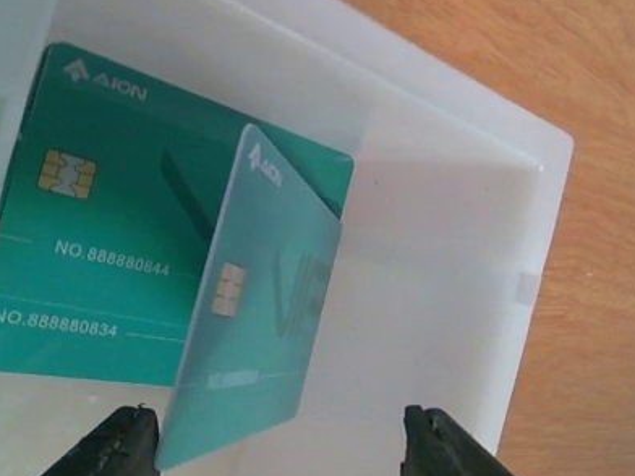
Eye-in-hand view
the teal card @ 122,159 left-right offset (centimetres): left 4
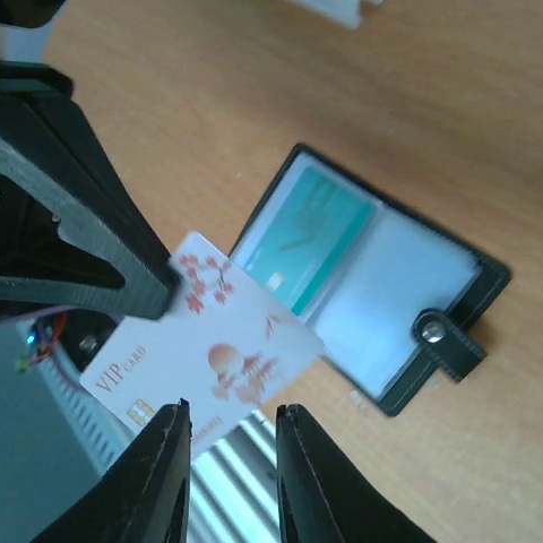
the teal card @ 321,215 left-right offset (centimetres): right 6
